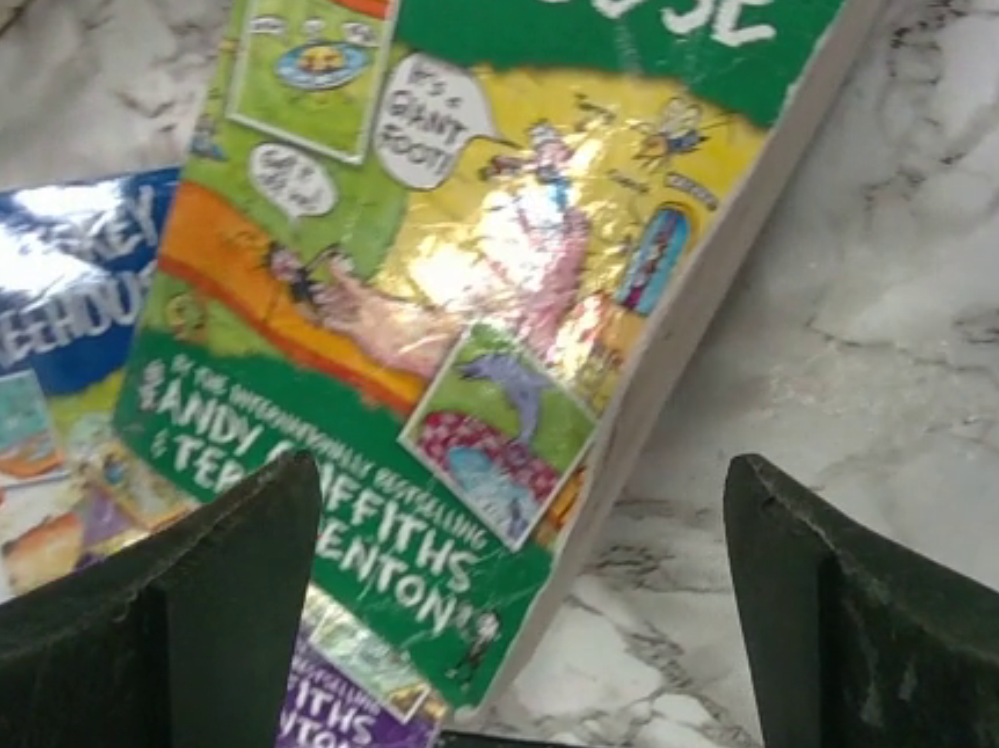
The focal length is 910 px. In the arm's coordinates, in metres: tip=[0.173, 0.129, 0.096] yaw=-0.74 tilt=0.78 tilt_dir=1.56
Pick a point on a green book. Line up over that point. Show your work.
Green book: at (543, 35)
Going straight down, the gripper lands at: (647, 398)
Offset right in the picture ≈ -0.024 m
Offset up in the picture ≈ 0.070 m
Picture right, in the arm's axes = (cos(yaw), sin(yaw)) = (cos(-0.74), sin(-0.74)) = (0.738, -0.674)
Picture up, in the arm's axes = (-sin(yaw), cos(yaw)) = (0.674, 0.738)
Move = offset right × picture right + offset up × picture up = -0.024 × (0.738, -0.674) + 0.070 × (0.674, 0.738) = (0.029, 0.068) m
New position = tip + move = (0.173, 0.129) + (0.029, 0.068) = (0.202, 0.197) m
Distance to move = √(0.029² + 0.068²) = 0.074 m
Already lined up (within 0.02 m)? 0.074 ≥ 0.02, so no
